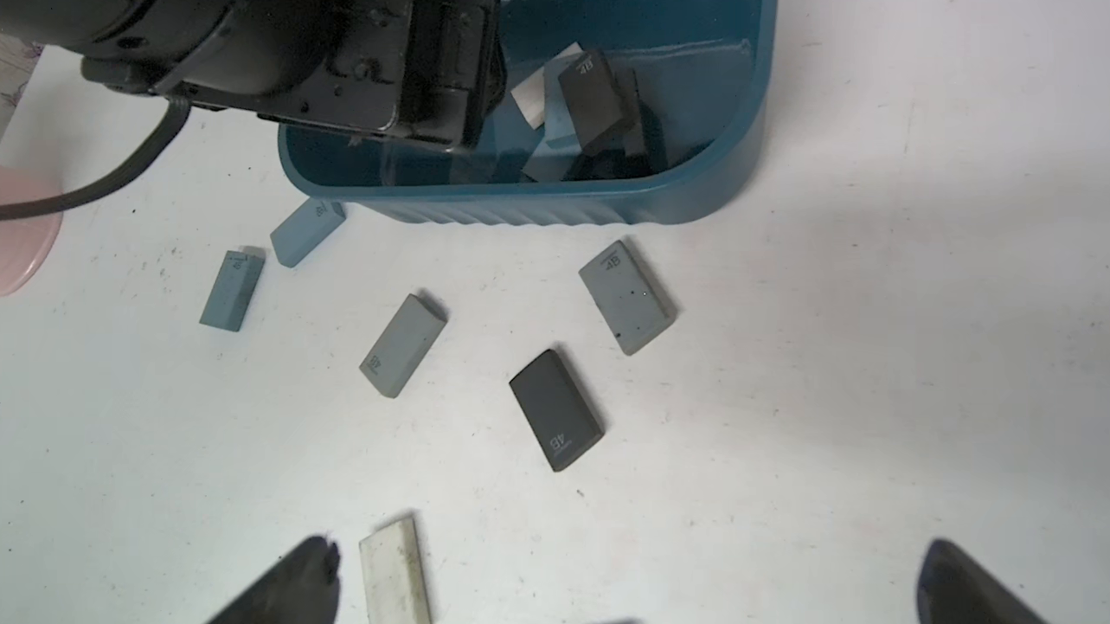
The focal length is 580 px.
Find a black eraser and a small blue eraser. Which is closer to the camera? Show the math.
Black eraser: at (567, 429), depth ≈ 25.4 cm
Small blue eraser: at (239, 274), depth ≈ 35.7 cm
Comparison: 25.4 < 35.7
Answer: black eraser
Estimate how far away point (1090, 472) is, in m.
0.197
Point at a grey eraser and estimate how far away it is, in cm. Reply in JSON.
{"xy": [394, 357], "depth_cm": 29.8}
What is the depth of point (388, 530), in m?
0.269
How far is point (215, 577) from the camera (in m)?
0.303
